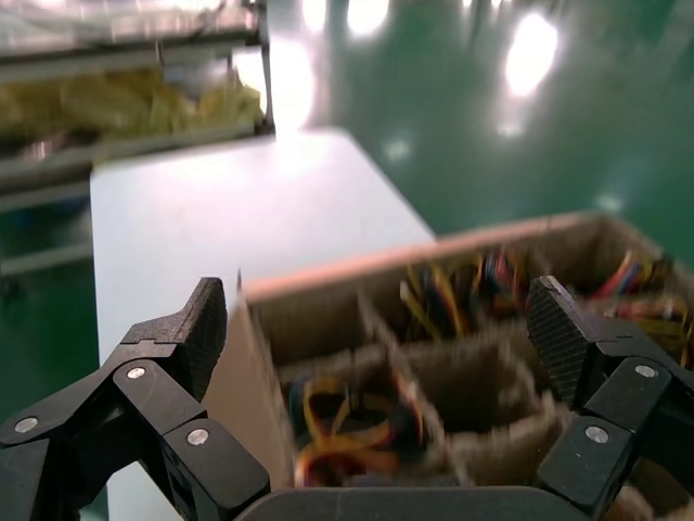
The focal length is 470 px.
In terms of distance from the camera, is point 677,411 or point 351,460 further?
point 351,460

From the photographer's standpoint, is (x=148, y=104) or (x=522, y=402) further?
(x=148, y=104)

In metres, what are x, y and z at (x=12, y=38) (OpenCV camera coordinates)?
(-0.590, -0.391, 0.826)

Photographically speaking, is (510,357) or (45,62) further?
(45,62)

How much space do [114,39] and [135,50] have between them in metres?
0.04

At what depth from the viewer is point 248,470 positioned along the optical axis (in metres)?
0.07

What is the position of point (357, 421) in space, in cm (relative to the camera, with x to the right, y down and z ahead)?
(0.8, 12.1, 35.3)

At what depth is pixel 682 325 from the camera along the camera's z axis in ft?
1.30

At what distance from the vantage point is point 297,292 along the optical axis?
1.318 ft

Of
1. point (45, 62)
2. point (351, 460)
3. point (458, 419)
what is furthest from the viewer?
point (45, 62)

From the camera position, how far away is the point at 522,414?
368 millimetres

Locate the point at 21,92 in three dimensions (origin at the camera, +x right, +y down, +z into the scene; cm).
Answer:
(-68.3, -35.1, 98.1)

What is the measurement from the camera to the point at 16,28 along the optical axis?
32.54 inches

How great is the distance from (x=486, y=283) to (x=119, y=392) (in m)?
0.36

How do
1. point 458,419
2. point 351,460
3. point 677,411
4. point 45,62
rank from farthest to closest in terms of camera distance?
point 45,62 > point 458,419 > point 351,460 > point 677,411

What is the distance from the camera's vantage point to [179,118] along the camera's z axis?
1079 millimetres

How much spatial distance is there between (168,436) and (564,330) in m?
0.10

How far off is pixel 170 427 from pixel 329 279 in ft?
1.06

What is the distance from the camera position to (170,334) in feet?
0.38

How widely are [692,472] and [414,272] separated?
1.063 ft

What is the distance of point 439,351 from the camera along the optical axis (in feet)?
1.26

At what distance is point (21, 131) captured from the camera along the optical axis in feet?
3.34

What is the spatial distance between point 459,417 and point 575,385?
33.2cm
